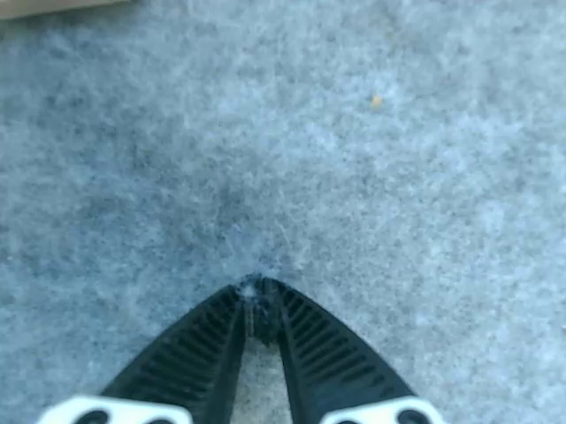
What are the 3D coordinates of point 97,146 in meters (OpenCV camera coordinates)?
(-0.056, -0.019, 0.116)

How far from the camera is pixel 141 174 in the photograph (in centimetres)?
11.6

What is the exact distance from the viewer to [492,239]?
11.6 cm

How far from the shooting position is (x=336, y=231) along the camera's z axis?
11.7 centimetres

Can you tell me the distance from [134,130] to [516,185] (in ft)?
0.362

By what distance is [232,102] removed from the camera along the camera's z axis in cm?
11.3

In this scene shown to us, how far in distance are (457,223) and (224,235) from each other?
6.8 cm

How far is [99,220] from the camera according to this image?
0.118 meters

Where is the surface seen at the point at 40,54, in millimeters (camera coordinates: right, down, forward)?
(-71, -45, 113)

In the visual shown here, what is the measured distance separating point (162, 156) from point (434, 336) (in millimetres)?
96

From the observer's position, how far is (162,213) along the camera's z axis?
118 millimetres

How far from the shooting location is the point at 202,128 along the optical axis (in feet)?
0.376

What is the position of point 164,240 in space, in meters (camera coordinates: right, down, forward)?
(-0.038, 0.008, 0.118)

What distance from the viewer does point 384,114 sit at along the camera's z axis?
0.113 meters

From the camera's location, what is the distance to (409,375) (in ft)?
0.399

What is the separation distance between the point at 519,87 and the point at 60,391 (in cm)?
16.4

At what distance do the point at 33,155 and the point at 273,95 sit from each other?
7.2 centimetres

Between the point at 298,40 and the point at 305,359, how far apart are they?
3.30 inches
